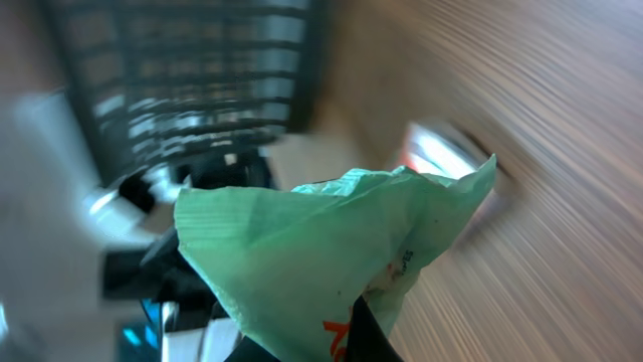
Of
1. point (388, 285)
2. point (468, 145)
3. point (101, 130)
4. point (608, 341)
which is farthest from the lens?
point (101, 130)

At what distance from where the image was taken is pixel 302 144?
49.6 centimetres

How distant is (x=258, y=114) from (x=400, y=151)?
21.1 cm

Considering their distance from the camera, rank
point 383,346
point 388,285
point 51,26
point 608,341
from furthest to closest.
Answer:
point 51,26
point 608,341
point 388,285
point 383,346

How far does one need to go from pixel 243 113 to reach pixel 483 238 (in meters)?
0.30

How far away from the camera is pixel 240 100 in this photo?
390 millimetres

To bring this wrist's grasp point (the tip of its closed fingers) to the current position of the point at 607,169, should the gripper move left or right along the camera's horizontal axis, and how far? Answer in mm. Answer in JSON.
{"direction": "right", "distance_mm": 120}

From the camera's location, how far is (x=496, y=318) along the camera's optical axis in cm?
19.5

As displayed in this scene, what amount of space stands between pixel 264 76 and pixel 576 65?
0.31 m

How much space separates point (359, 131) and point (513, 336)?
0.21 m

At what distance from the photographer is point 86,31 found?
11.11 inches

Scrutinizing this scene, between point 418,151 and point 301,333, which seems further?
point 418,151

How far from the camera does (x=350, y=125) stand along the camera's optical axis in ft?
1.14

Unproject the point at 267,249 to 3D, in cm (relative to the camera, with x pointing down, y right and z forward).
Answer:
(1.4, -1.0, 6.5)

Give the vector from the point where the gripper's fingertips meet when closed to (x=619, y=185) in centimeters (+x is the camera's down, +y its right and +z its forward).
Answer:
(-3.2, 12.3, 3.7)

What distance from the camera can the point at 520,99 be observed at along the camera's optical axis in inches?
6.54

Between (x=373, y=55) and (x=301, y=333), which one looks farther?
(x=373, y=55)

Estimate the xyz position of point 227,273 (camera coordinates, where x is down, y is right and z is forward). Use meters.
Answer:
(0.018, -0.018, 0.063)

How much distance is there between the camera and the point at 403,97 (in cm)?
25.6

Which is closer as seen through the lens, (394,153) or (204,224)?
(204,224)

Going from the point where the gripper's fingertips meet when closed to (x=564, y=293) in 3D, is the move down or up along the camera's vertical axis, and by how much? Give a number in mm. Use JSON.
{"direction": "down", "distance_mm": 20}

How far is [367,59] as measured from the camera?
0.980 ft

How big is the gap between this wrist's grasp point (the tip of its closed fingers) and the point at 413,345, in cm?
23.4

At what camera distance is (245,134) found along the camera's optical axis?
419 millimetres

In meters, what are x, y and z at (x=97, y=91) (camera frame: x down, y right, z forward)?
(-0.087, -0.217, 0.318)

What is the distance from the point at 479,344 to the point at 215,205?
0.711 feet

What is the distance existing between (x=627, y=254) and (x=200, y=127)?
0.38 metres
